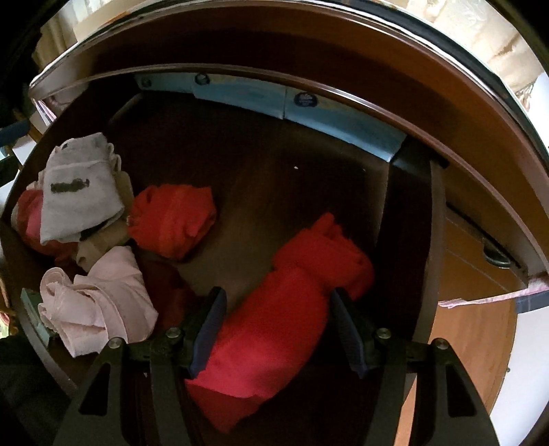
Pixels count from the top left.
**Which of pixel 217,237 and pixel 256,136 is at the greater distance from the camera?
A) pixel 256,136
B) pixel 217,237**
A) pixel 256,136

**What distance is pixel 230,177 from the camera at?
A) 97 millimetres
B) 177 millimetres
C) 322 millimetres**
B) 177 millimetres

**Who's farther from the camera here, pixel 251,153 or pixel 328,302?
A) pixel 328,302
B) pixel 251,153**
B) pixel 251,153

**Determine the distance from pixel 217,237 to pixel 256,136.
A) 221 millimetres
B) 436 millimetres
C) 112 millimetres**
C) 112 millimetres

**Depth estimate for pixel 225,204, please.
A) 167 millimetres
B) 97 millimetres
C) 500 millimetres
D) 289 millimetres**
A) 167 millimetres

